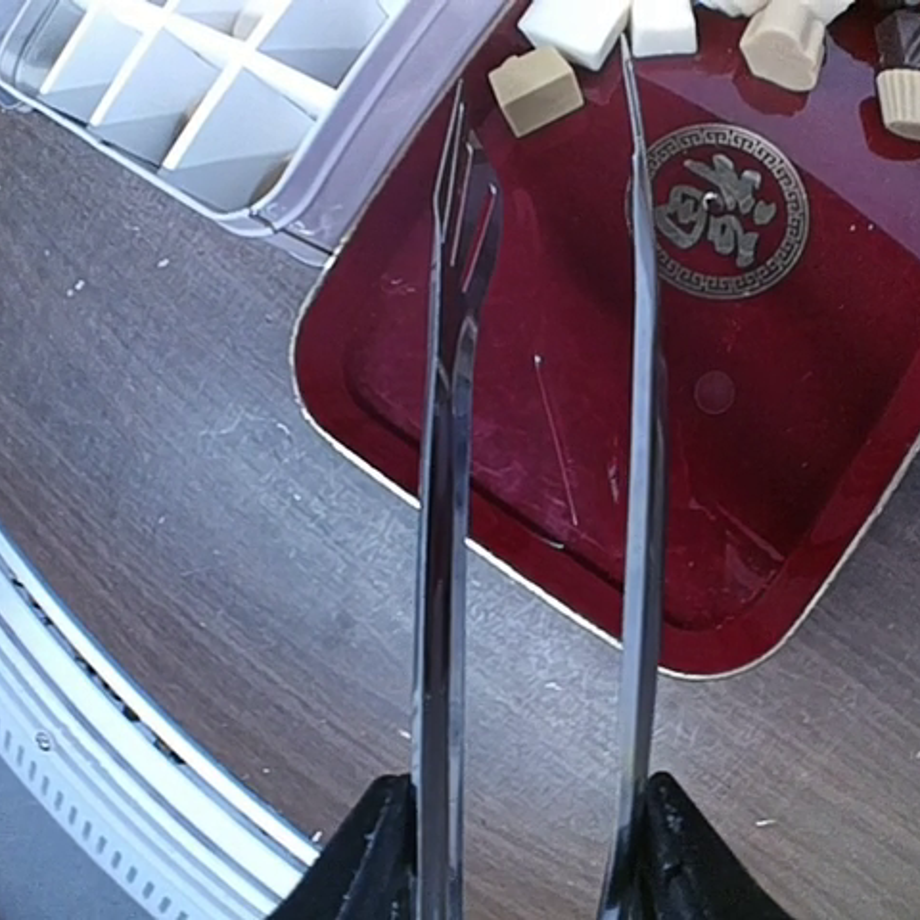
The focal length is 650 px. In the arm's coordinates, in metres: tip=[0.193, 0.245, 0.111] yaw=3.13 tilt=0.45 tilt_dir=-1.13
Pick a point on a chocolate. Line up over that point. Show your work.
Chocolate: pixel (915, 43)
Spot straight below the gripper: (592, 628)
Gap right in the picture ≈ 0.109 m
Gap up in the picture ≈ 0.175 m
Picture right, in the arm's axes = (cos(yaw), sin(yaw)) = (cos(3.13), sin(3.13)) = (-1.000, 0.012)
Picture up, in the arm's axes = (-sin(yaw), cos(yaw)) = (-0.012, -1.000)
Move = gap right × picture right + gap up × picture up = 0.109 × (-1.000, 0.012) + 0.175 × (-0.012, -1.000) = (-0.111, -0.174) m
New position = tip + move = (0.193, 0.245) + (-0.111, -0.174) = (0.082, 0.071) m
Length of the move = √((-0.111)² + (-0.174)²) = 0.206 m
Lined up to begin with (within 0.02 m)? 0.206 ≥ 0.02, so no
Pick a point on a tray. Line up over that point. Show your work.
Tray: pixel (834, 298)
Spot straight below the gripper: (592, 628)
Gap right in the picture ≈ 0.075 m
Gap up in the picture ≈ 0.097 m
Picture right, in the arm's axes = (cos(yaw), sin(yaw)) = (cos(3.13), sin(3.13)) = (-1.000, 0.012)
Picture up, in the arm's axes = (-sin(yaw), cos(yaw)) = (-0.012, -1.000)
Move = gap right × picture right + gap up × picture up = 0.075 × (-1.000, 0.012) + 0.097 × (-0.012, -1.000) = (-0.076, -0.096) m
New position = tip + move = (0.193, 0.245) + (-0.076, -0.096) = (0.117, 0.149) m
Length of the move = √((-0.076)² + (-0.096)²) = 0.122 m
Lined up to begin with (within 0.02 m)? 0.122 ≥ 0.02, so no
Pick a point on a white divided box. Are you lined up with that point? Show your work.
White divided box: pixel (211, 123)
Spot straight below the gripper: (592, 628)
Gap right in the picture ≈ -0.097 m
Gap up in the picture ≈ 0.151 m
Picture right, in the arm's axes = (cos(yaw), sin(yaw)) = (cos(3.13), sin(3.13)) = (-1.000, 0.012)
Picture up, in the arm's axes = (-sin(yaw), cos(yaw)) = (-0.012, -1.000)
Move = gap right × picture right + gap up × picture up = -0.097 × (-1.000, 0.012) + 0.151 × (-0.012, -1.000) = (0.095, -0.152) m
New position = tip + move = (0.193, 0.245) + (0.095, -0.152) = (0.288, 0.093) m
Length of the move = √(0.095² + (-0.152)²) = 0.179 m
Lined up (within 0.02 m)? 0.179 ≥ 0.02, so no
